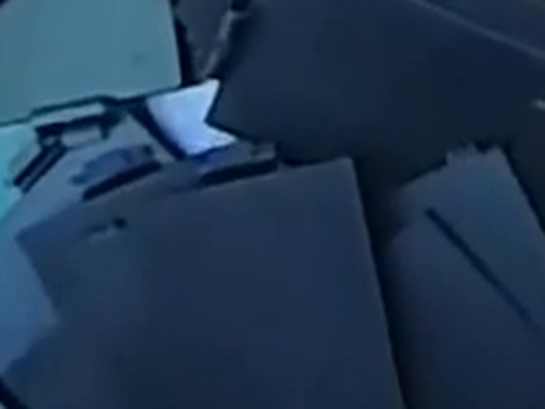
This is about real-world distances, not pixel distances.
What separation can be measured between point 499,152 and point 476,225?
1.7cm

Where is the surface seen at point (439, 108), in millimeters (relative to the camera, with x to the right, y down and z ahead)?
(33, -19, 328)

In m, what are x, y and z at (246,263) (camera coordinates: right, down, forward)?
(-0.005, 0.012, 0.334)

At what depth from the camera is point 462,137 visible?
329 millimetres

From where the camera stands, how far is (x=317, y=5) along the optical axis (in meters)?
0.325

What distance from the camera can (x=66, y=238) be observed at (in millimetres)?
339

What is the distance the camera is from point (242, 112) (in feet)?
1.104

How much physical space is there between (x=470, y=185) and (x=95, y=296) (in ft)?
0.260

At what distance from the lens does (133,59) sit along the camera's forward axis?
338 millimetres

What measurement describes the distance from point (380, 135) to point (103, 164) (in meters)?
0.057

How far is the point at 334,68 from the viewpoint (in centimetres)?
33.0

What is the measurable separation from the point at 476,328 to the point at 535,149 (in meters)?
0.040

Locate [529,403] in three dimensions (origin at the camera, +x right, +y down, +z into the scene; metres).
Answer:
(0.053, 0.041, 0.344)

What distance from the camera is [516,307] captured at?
0.337 meters

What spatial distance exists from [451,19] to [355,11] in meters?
0.019

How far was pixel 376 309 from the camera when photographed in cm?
33.6

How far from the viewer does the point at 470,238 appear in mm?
335

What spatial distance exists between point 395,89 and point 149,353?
7.4 cm
